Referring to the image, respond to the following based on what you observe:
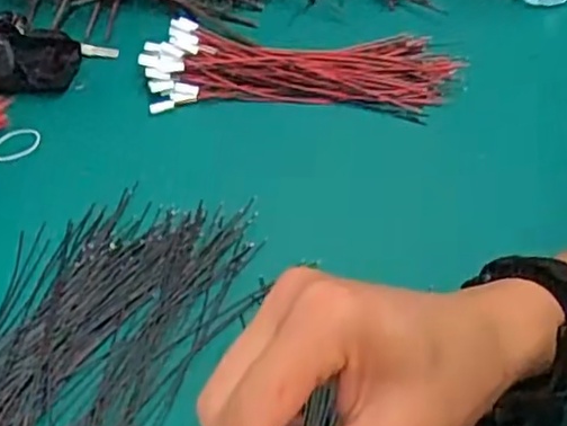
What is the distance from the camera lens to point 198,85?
59.8 cm

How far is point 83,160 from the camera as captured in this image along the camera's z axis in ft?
1.832

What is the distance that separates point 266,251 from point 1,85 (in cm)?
27.6

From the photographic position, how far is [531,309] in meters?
0.296

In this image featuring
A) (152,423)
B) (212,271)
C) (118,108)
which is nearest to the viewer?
(152,423)

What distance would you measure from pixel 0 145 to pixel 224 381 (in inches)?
15.72

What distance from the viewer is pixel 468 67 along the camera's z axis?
59.7cm

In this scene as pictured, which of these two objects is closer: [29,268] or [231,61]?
[29,268]

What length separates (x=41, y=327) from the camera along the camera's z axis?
454mm

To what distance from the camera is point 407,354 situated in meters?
0.248

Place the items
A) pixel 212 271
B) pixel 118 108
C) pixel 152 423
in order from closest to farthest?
1. pixel 152 423
2. pixel 212 271
3. pixel 118 108

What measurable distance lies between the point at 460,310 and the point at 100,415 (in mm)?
237

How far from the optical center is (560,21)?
2.150ft

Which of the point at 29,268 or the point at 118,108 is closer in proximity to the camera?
the point at 29,268

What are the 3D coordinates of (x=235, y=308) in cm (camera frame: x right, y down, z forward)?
(-3.1, 6.0, 47.1)

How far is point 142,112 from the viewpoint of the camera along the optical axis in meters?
0.594

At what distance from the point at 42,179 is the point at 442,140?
32.5 centimetres

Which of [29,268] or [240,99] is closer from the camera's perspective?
[29,268]

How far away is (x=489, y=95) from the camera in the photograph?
603mm

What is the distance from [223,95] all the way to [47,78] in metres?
0.152

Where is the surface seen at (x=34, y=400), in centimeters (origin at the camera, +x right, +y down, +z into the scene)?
(-14.3, 10.7, 42.5)

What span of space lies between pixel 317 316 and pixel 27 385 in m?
0.253

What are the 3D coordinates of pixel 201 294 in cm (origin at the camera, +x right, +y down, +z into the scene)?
(-5.3, 5.2, 47.8)
